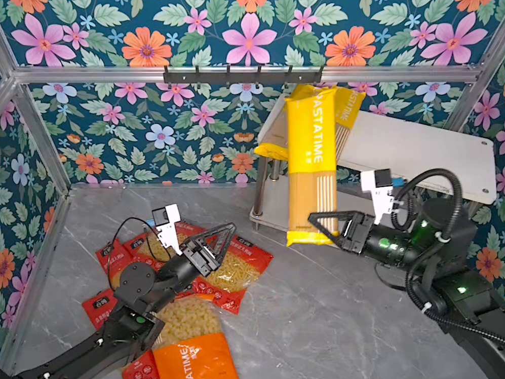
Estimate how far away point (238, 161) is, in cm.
120.1
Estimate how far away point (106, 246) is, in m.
1.032
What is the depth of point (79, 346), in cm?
53.9
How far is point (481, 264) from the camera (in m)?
0.990
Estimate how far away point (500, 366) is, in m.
0.451
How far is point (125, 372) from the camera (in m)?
0.842
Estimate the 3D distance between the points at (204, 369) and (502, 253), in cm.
77.7
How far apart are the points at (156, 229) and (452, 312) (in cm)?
46.5
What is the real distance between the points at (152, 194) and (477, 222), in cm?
94.5
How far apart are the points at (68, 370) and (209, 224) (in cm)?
69.3
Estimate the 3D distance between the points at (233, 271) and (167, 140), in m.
0.452
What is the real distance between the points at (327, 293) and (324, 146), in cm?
50.2
